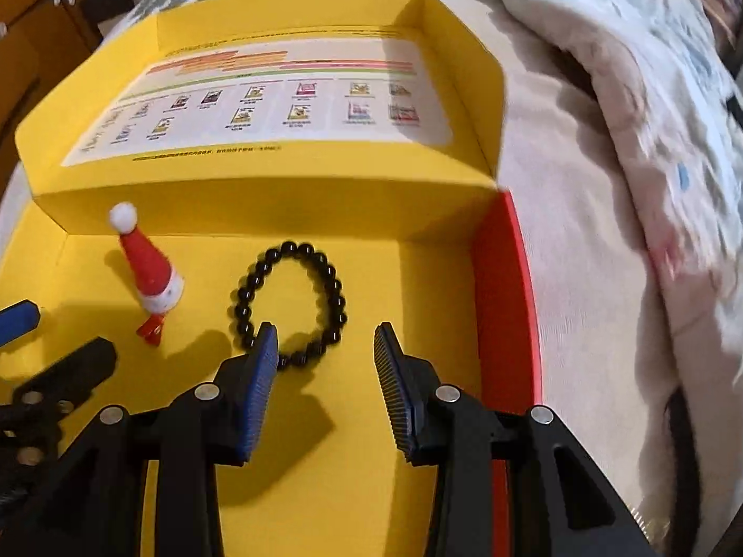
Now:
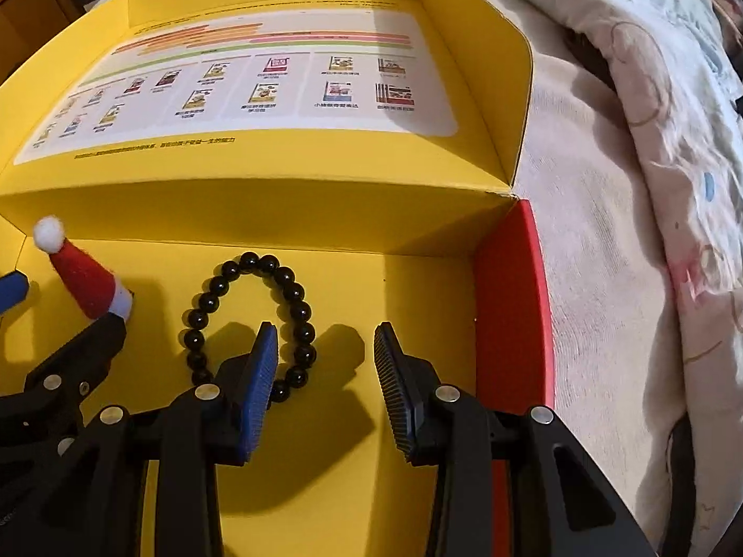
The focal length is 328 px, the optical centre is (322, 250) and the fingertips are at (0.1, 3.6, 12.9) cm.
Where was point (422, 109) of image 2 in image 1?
[426, 125]
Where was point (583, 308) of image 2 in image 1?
[569, 286]
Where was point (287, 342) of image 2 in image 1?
[322, 312]
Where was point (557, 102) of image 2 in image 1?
[543, 114]
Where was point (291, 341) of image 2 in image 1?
[326, 311]
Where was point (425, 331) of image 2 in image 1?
[435, 308]
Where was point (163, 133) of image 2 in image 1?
[217, 142]
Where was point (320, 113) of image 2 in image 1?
[346, 128]
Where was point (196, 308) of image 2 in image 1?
[243, 287]
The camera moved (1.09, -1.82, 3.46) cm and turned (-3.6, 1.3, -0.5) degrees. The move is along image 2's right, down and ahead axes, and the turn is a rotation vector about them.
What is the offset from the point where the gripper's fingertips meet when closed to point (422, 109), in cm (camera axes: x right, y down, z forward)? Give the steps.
Same point in image 1: (426, 125)
Lens distortion: too large to triangulate
Depth ≈ 13.1 cm
Right of the camera ≈ 4.4 cm
Down from the camera ≈ -6.2 cm
Offset = (right, down, depth) − fingertips = (4.4, -6.2, 13.1) − (0.1, 3.6, 12.9) = (4.3, -9.8, 0.2) cm
If I closed now, would that point be between the fingertips? no
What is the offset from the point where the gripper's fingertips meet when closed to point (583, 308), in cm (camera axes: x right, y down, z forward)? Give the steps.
Same point in image 1: (569, 286)
Lens distortion: too large to triangulate
Depth ≈ 13.4 cm
Right of the camera ≈ 14.2 cm
Down from the camera ≈ 3.2 cm
Offset = (right, down, depth) − fingertips = (14.2, 3.2, 13.4) − (0.1, 3.6, 12.9) = (14.1, -0.4, 0.5) cm
If I closed now, would that point be between the fingertips? no
